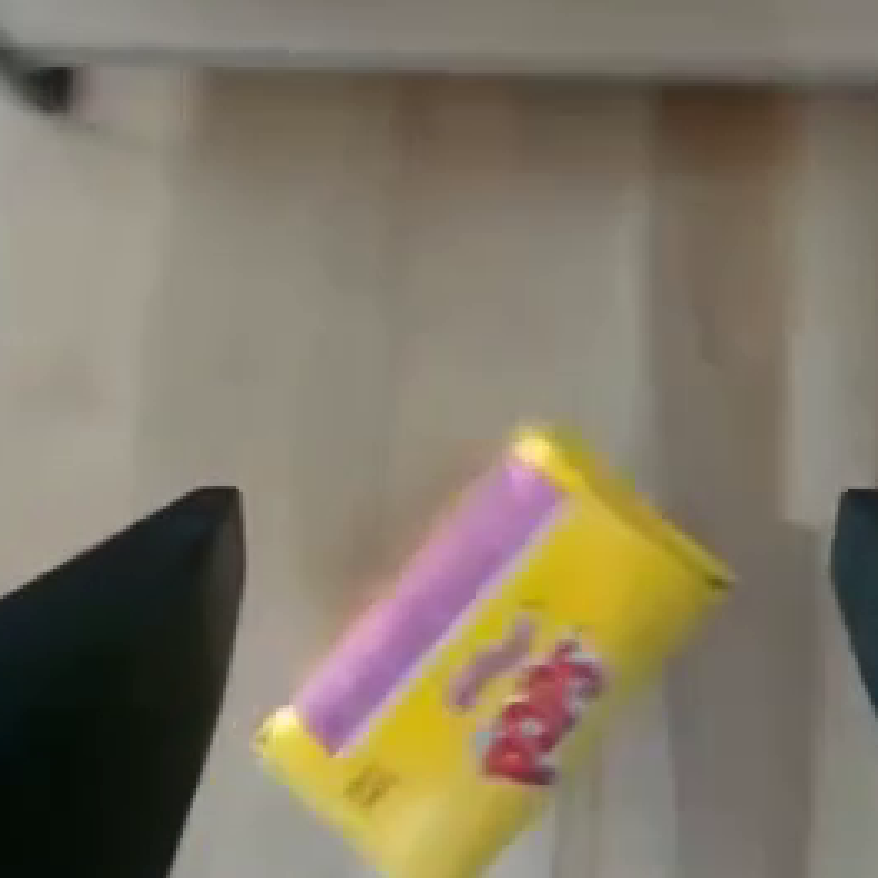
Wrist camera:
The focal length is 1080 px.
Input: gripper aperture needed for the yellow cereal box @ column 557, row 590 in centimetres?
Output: 4.0
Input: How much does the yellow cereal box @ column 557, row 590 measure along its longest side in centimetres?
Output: 6.9
